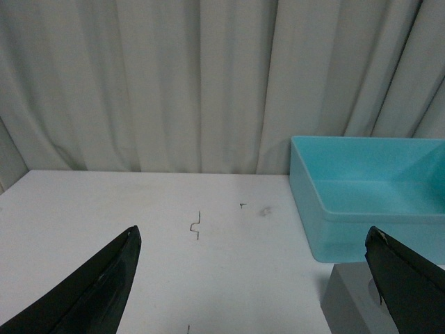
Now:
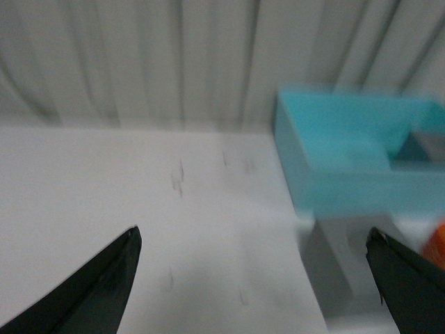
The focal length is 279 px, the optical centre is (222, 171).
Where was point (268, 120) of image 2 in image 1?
[282, 164]
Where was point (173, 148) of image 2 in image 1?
[190, 193]
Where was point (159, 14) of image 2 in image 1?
[179, 72]
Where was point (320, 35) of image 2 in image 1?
[328, 85]
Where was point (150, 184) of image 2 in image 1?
[167, 227]
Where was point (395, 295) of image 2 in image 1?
on the gripper
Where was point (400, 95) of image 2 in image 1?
[412, 137]
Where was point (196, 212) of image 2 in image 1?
[212, 256]
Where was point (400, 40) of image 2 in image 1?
[405, 87]
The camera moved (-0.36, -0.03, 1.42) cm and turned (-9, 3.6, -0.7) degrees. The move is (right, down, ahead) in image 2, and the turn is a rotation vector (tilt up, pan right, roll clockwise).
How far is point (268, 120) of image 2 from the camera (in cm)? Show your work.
Match in image 1: (282, 164)
Lens distortion: small
Without the rotation = (282, 164) rotated by (9, -3.6, 0.7) degrees = (265, 121)
Shift in x = 265 − 268 = -3 px, too small to triangulate
Depth ≈ 57.8 cm
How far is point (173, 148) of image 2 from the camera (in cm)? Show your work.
Match in image 1: (190, 193)
Lens distortion: small
Without the rotation = (190, 193) rotated by (9, -3.6, 0.7) degrees = (172, 149)
Shift in x = 172 − 173 = -1 px, too small to triangulate
Depth ≈ 52.5 cm
